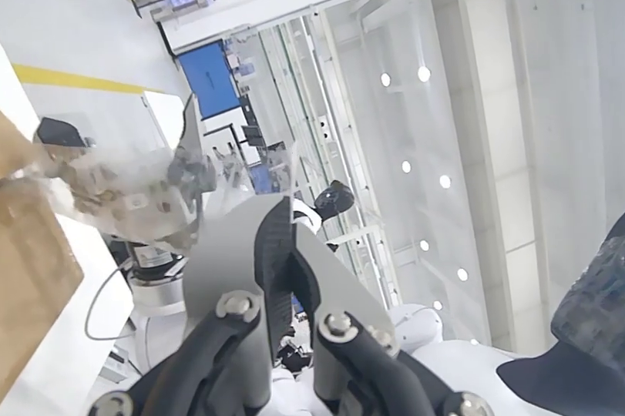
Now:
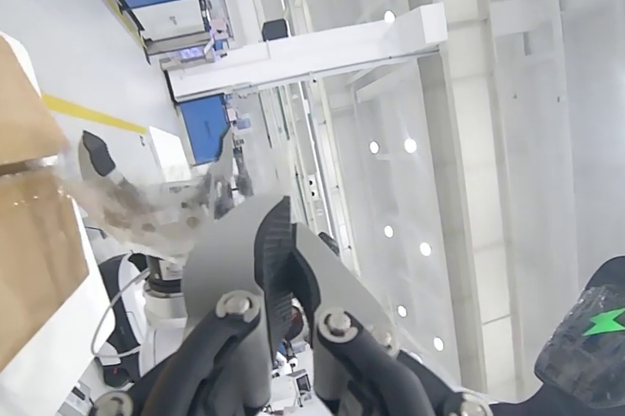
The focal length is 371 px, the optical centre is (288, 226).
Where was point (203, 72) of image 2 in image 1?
[197, 18]
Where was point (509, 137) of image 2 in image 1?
[531, 54]
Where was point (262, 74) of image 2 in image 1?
[260, 13]
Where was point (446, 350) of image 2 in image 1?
[470, 280]
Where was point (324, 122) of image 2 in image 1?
[331, 59]
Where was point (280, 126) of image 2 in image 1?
[284, 67]
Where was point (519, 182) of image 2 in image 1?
[542, 102]
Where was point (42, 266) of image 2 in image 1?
[28, 289]
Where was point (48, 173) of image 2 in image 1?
[19, 186]
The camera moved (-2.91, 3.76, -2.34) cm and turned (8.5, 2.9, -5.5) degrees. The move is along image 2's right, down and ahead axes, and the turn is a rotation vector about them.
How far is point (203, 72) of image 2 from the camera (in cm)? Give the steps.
Same point in image 1: (197, 18)
Lens distortion: small
Without the rotation = (197, 18) rotated by (-8.5, -2.9, 5.5) degrees = (201, 75)
Shift in y = 75 - 72 = 3 px, too small to triangulate
Depth by eye ~ 713.2 cm
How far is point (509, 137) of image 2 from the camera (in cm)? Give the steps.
Same point in image 1: (531, 54)
Lens distortion: too large to triangulate
Depth by eye ~ 715.6 cm
